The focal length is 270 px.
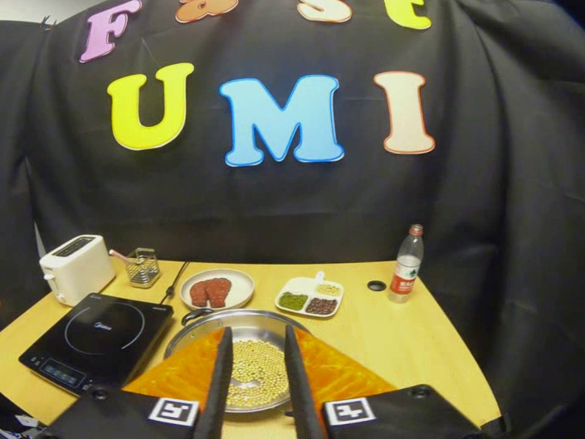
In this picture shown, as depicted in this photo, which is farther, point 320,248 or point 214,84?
point 320,248

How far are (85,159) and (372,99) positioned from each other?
99.6cm

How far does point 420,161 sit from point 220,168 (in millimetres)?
610

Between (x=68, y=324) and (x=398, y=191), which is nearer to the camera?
(x=68, y=324)

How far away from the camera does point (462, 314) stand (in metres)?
0.814

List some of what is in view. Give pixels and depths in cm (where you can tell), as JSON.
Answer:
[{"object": "pot", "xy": [246, 362], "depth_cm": 44.9}, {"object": "tabletop", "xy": [391, 345], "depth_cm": 47.2}, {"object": "water bottle", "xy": [406, 264]}, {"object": "small wire basket", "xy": [141, 267]}, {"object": "induction cooktop", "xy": [100, 334], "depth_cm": 40.4}, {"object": "white toaster", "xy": [75, 268], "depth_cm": 52.9}]

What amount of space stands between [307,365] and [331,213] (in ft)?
2.349

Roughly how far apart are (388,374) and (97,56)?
1.385 m

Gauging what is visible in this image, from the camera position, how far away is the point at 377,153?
28.70 inches

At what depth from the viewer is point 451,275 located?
80.1 centimetres

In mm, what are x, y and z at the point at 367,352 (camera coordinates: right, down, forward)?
(160, 303, 463)

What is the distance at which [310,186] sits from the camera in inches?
30.52

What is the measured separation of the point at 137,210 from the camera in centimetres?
80.4

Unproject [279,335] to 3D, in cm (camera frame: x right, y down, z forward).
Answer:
(-2.2, 27.4, 50.4)

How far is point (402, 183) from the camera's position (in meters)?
0.755

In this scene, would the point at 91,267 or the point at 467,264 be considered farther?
the point at 467,264

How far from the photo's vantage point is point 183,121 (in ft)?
2.321

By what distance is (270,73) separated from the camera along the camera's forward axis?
25.92 inches
